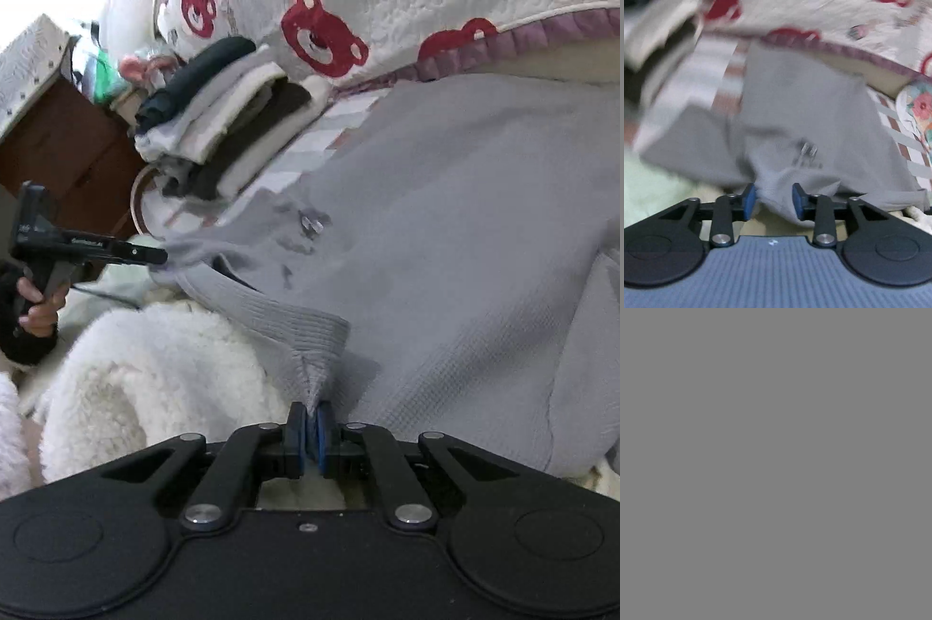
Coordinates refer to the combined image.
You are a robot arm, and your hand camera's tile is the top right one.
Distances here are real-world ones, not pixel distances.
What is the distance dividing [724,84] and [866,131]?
0.41m

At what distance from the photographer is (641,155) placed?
0.842 ft

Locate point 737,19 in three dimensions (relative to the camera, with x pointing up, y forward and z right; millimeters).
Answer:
(475, 483, -140)

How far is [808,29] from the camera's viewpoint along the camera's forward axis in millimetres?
512

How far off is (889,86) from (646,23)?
91.1 cm

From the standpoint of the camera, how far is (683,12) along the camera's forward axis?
0.884 ft

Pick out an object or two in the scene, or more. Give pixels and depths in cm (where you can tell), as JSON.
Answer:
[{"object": "grey waffle-knit garment", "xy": [806, 113], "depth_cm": 42.9}, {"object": "floral cloth", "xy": [931, 123]}]

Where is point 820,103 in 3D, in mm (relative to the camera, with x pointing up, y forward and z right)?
(138, 468, 119)

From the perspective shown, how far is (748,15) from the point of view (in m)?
0.47

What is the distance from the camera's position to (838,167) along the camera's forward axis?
37.2cm

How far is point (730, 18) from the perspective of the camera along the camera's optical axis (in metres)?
0.48

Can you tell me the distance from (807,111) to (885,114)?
384mm

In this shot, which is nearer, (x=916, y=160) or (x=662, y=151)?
(x=662, y=151)

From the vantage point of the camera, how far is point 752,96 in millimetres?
406

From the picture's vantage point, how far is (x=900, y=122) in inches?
24.17

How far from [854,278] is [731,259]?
0.138 ft

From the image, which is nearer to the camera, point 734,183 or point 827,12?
point 734,183

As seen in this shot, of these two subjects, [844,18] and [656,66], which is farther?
[844,18]
